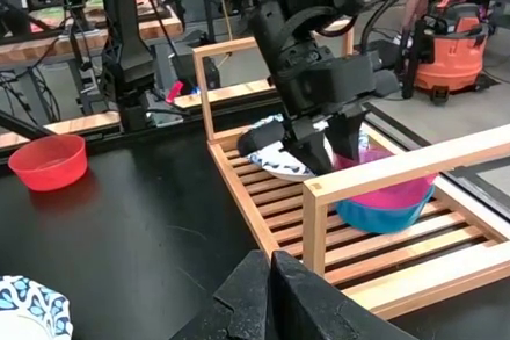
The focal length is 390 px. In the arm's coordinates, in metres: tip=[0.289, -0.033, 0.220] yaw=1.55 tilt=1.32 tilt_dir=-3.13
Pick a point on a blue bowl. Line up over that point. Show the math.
Blue bowl: at (388, 211)
Spot straight below the gripper: below the picture
Error right in the picture ≈ 0.116 m
Error up in the picture ≈ 0.229 m
Picture right, in the arm's axes = (cos(yaw), sin(yaw)) = (cos(1.55), sin(1.55)) = (0.021, 1.000)
Picture up, in the arm's axes = (-sin(yaw), cos(yaw)) = (-1.000, 0.021)
Move = error right × picture right + error up × picture up = 0.116 × (0.021, 1.000) + 0.229 × (-1.000, 0.021) = (-0.227, 0.121) m
Goal = tip + move = (0.289, -0.033) + (-0.227, 0.121) = (0.062, 0.088) m
Distance to move = √((-0.227)² + 0.121²) = 0.257 m
Lined up already (within 0.02 m)? 0.257 ≥ 0.02, so no
